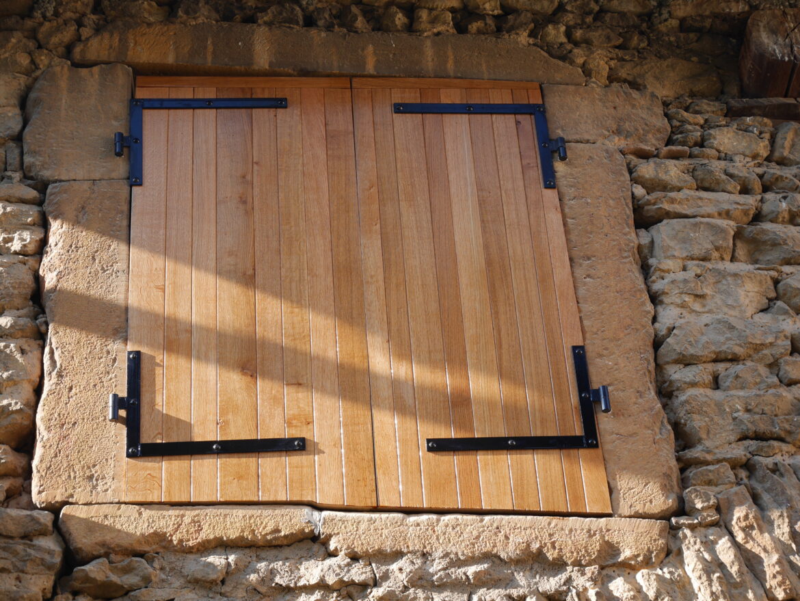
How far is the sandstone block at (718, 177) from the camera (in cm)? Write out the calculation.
Edge pixels: (692, 176), (738, 184)
True size ≈ 14.0 cm
Size in the image = √((738 − 692)² + (184 − 176)²) = 47 px
Focal length ≈ 1480 px
Distance = focal length × true size / size in the image = 1480 × 14.0 / 47 = 440.9 cm
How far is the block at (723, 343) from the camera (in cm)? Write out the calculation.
Edge pixels: (658, 349), (790, 347)
True size ≈ 36.8 cm
Size in the image = √((790 − 658)² + (349 − 347)²) = 132 px
Distance = focal length × true size / size in the image = 1480 × 36.8 / 132 = 412.6 cm
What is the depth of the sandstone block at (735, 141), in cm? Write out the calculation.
Edge pixels: (702, 135), (769, 149)
True size ≈ 20.8 cm
Size in the image = √((769 − 702)² + (149 − 135)²) = 68 px
Distance = focal length × true size / size in the image = 1480 × 20.8 / 68 = 452.7 cm
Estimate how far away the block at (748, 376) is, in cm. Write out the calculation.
Edge pixels: (717, 379), (777, 378)
True size ≈ 16.5 cm
Size in the image = √((777 − 717)² + (379 − 378)²) = 60 px
Distance = focal length × true size / size in the image = 1480 × 16.5 / 60 = 407.0 cm
